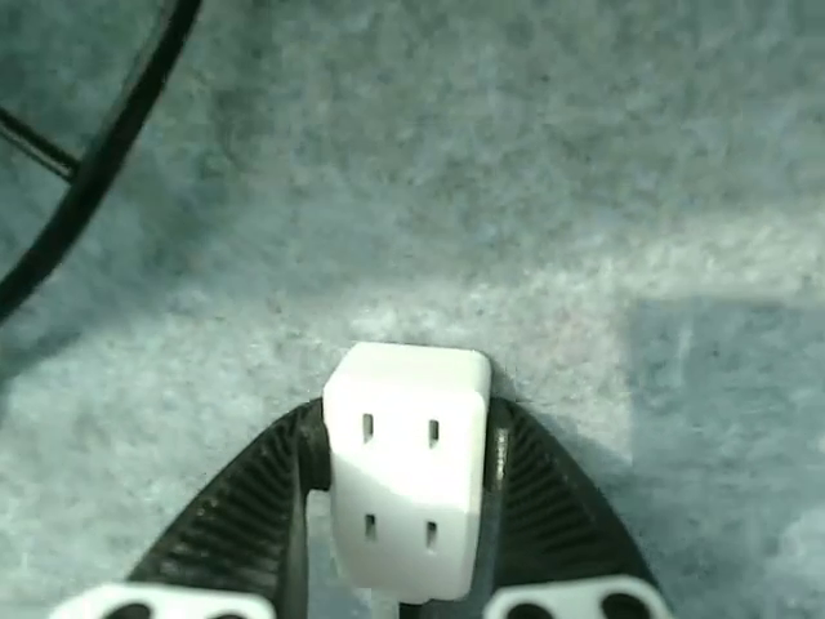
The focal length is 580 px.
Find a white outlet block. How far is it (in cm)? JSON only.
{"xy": [405, 406], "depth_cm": 10.1}
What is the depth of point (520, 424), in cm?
11.0
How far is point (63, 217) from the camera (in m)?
0.097
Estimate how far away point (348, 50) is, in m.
0.104
